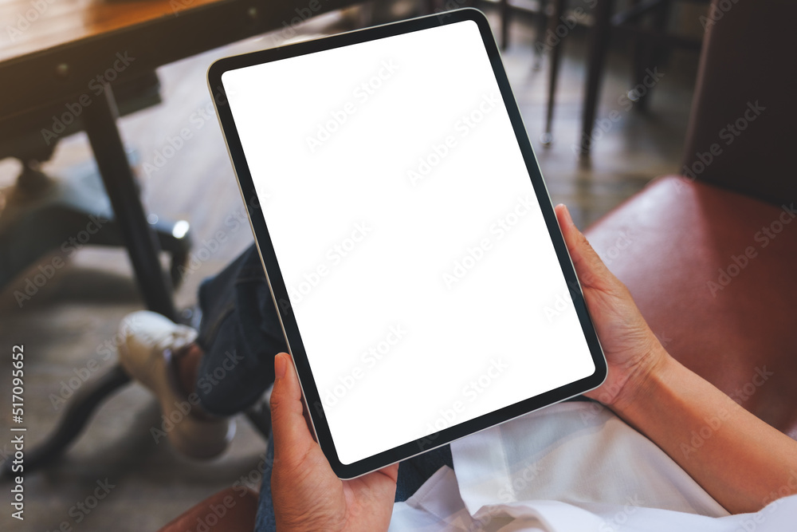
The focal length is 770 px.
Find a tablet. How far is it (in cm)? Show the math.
Location: (406, 235)
Edge pixels: (332, 37), (476, 430)
Apparent span = sqrt((476 - 332)^2 + (430 - 37)^2) = 419 px
Physical span ≈ 24.3 cm
Distance from the camera = focal length * physical span / apparent span = 770 * 24.3 / 419 = 44.7 cm
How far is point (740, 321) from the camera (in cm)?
55.9
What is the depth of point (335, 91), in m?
0.45
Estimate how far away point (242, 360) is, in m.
0.58
